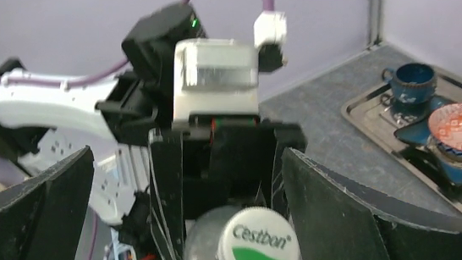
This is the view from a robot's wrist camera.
Q1. Which way, and how far, should the hand shift sideways to be centered on the green-and-white bottle cap?
A1. 2.9 centimetres right

